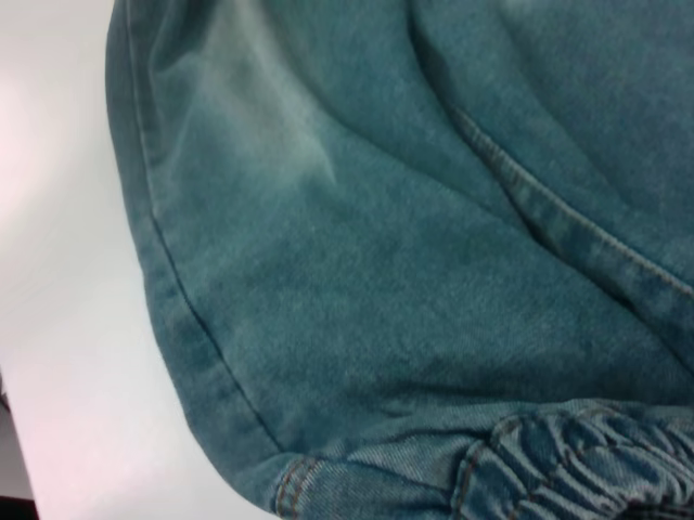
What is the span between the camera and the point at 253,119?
13.73 inches

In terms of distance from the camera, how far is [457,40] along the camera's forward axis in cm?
30.2

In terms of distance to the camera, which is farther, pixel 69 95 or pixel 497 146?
pixel 69 95

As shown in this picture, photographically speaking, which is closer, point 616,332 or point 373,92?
point 616,332

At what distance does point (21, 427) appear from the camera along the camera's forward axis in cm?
32.9

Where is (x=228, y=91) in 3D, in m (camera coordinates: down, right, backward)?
(-0.094, -0.070, -0.365)

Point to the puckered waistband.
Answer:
(575,456)

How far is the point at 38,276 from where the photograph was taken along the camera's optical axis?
0.368 meters

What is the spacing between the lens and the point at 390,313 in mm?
270

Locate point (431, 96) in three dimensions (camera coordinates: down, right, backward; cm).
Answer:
(-7.4, 3.4, -29.4)

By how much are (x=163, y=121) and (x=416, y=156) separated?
0.167m

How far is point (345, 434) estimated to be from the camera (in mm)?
252

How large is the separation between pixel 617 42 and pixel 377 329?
157 millimetres

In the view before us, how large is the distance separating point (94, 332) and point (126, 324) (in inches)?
0.76

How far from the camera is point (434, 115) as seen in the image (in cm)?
28.7

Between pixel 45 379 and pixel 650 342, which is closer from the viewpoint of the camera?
pixel 650 342

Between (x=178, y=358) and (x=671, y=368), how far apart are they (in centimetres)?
20.4

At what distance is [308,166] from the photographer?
0.318 m
